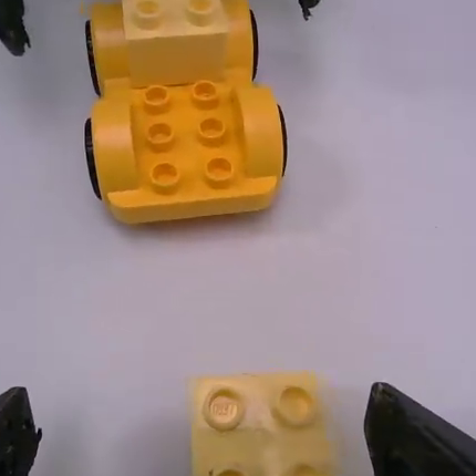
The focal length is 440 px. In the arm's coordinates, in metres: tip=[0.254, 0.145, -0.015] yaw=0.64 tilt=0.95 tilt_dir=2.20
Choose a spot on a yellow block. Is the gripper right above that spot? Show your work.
Yellow block: pixel (185, 151)
Where the gripper would land: (200, 411)
Error right in the image: about -0.005 m
Error up in the image: about 0.076 m
Image right, in the arm's axes = (cos(yaw), sin(yaw)) = (cos(0.64), sin(0.64)) = (0.802, 0.597)
Image up, in the arm's axes = (-sin(yaw), cos(yaw)) = (-0.597, 0.802)
Move = error right * image right + error up * image up = -0.005 * (0.802, 0.597) + 0.076 * (-0.597, 0.802) = (-0.049, 0.058) m
New position = tip + move = (0.254, 0.145) + (-0.049, 0.058) = (0.205, 0.203) m
Distance to move = sqrt((-0.049)^2 + 0.058^2) = 0.076 m
Lined up (within 0.02 m)? 0.076 >= 0.02, so no
